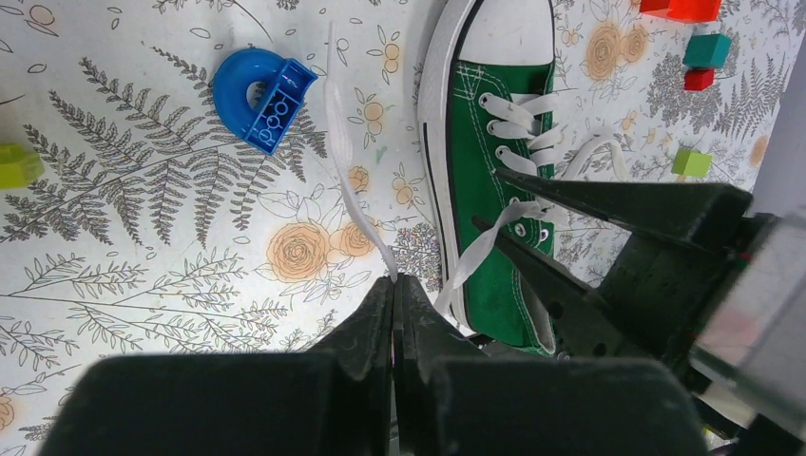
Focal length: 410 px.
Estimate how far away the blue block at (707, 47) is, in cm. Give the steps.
Actual size: about 2.9 cm
Endpoints: (707, 35), (707, 67)
Size in the image = 67 - 35 = 32 px
Distance = focal length * actual size / size in the image = 410 * 2.9 / 32 = 37.2 cm
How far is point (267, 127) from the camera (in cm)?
20.7
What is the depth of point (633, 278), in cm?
16.6
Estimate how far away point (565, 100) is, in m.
0.331
